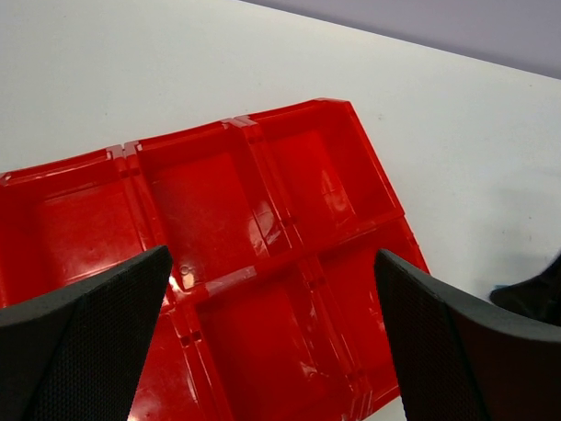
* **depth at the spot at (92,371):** 9.3 cm.
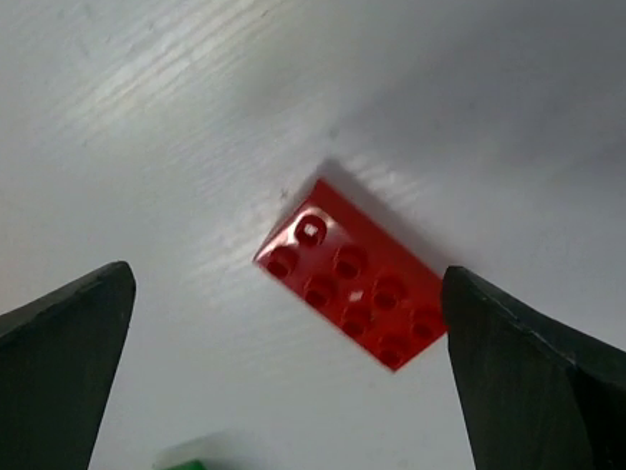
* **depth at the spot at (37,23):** 18.4 cm.
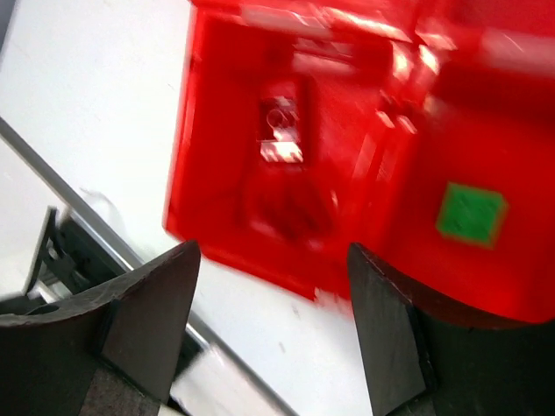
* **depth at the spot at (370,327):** 10.6 cm.
